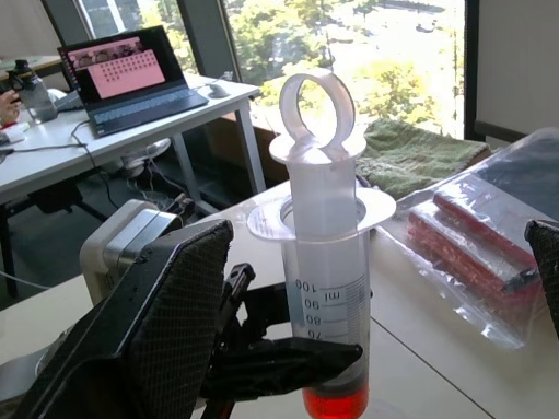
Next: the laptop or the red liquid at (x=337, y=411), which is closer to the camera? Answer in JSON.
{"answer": "red liquid"}

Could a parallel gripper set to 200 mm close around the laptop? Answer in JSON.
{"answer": false}

